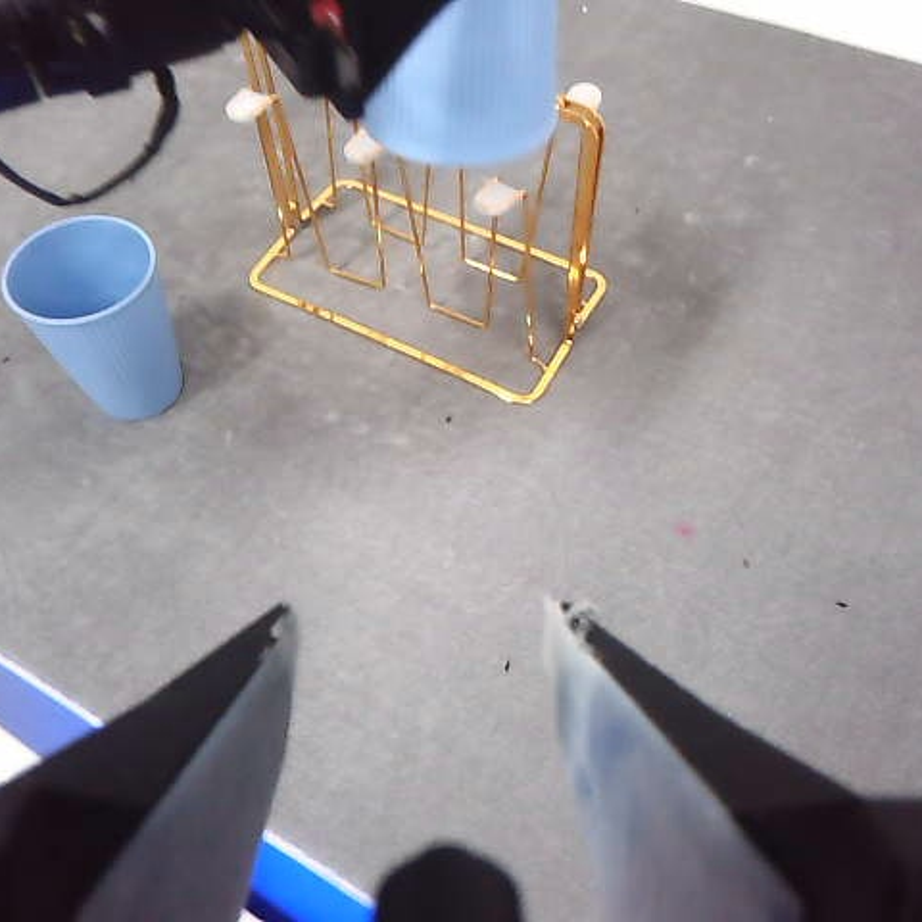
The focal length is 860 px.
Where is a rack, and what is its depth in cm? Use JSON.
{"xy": [433, 248], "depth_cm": 62.5}
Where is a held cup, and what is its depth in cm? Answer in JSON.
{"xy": [463, 75], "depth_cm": 29.7}
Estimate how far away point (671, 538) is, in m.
0.493
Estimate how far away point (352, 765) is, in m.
0.430
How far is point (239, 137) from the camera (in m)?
0.697
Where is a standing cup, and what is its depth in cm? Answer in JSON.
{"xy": [98, 319], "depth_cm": 45.7}
